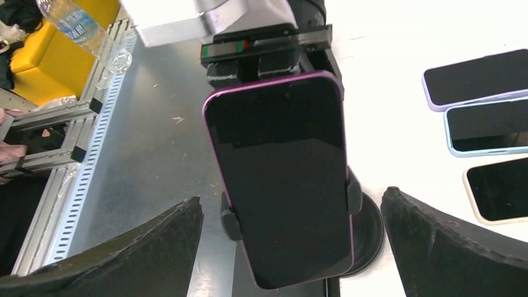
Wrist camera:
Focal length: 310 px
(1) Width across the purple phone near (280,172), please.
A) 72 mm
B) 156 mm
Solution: A
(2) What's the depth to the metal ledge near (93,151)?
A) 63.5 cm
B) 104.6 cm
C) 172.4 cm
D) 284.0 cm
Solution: A
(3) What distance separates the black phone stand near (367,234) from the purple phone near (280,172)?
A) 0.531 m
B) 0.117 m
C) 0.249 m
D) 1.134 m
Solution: C
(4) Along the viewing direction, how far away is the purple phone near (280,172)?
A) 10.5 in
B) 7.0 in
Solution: B
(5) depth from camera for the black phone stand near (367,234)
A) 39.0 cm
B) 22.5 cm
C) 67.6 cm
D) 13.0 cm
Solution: A
